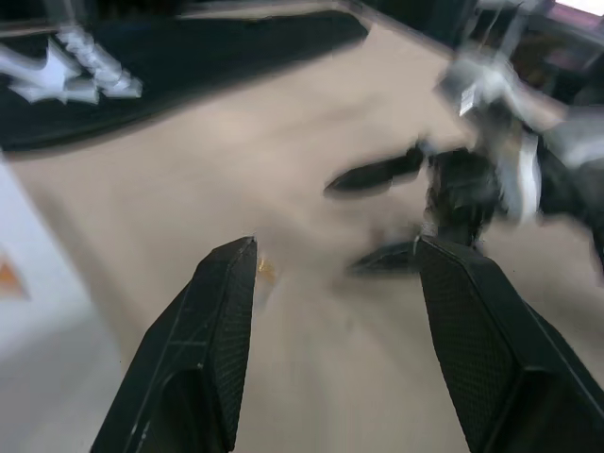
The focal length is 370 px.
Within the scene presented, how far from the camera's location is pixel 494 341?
2.46 inches

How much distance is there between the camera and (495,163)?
254 millimetres

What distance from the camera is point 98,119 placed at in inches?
14.68

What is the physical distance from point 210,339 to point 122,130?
1.279 ft

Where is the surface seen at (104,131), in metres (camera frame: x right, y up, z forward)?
(-0.202, 0.097, 0.379)

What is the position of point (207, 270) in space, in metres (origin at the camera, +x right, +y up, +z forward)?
(-0.019, -0.009, 0.076)

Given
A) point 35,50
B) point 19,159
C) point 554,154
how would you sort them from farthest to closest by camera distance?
1. point 35,50
2. point 19,159
3. point 554,154

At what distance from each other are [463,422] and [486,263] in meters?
0.032

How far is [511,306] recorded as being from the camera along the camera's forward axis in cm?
6.5

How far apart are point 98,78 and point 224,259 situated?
1.377 feet

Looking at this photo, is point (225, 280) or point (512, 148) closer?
point (225, 280)

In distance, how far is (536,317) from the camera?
0.208ft

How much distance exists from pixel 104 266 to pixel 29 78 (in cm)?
26.0

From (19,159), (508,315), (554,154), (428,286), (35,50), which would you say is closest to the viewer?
(508,315)

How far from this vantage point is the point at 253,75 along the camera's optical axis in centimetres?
49.5

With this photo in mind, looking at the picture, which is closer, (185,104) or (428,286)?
(428,286)

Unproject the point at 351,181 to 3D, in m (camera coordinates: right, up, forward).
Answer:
(0.039, 0.037, 0.303)

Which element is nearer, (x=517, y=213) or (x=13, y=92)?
(x=517, y=213)

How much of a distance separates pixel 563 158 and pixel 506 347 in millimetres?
239

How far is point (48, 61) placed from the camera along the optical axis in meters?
0.411

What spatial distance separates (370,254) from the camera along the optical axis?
28.8 cm

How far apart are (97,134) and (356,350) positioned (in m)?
0.325

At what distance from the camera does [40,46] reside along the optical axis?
43.2 cm
